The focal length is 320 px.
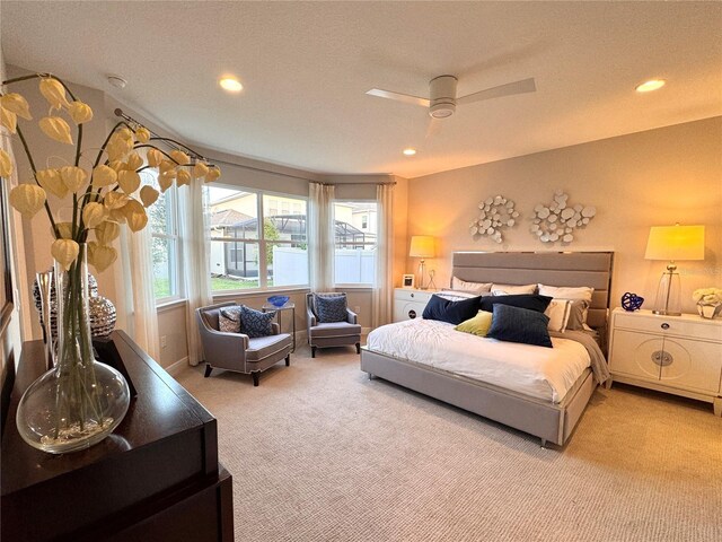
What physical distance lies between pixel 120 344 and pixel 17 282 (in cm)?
74

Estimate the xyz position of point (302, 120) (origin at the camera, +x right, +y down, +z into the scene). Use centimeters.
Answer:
(-54, -140, 296)

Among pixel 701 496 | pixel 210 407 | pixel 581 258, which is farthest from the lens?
pixel 581 258

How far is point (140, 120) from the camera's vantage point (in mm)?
2893

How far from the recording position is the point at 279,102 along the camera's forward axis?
8.52 ft

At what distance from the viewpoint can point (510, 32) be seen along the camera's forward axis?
1760 millimetres

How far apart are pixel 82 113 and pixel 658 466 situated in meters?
3.34

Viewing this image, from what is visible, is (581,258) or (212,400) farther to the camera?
(581,258)

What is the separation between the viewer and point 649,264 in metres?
3.23

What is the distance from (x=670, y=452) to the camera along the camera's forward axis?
88.3 inches

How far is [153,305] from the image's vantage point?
3.05 meters

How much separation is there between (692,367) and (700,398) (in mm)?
270

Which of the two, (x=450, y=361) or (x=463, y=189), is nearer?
(x=450, y=361)

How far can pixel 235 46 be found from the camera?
190cm

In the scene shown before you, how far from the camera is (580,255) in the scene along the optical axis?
3.54 m

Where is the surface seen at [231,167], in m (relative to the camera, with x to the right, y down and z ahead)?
(-1.68, -1.34, 4.12)

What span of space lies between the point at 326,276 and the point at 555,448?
355 cm

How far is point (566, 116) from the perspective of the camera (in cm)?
284

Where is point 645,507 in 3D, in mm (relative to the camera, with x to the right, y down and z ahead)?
(1586, 1316, 1767)

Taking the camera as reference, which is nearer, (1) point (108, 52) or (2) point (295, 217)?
(1) point (108, 52)

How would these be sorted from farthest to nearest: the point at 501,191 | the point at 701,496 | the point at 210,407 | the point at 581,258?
1. the point at 501,191
2. the point at 581,258
3. the point at 210,407
4. the point at 701,496

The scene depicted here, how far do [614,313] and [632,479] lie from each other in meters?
1.63

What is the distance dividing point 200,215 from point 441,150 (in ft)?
9.72
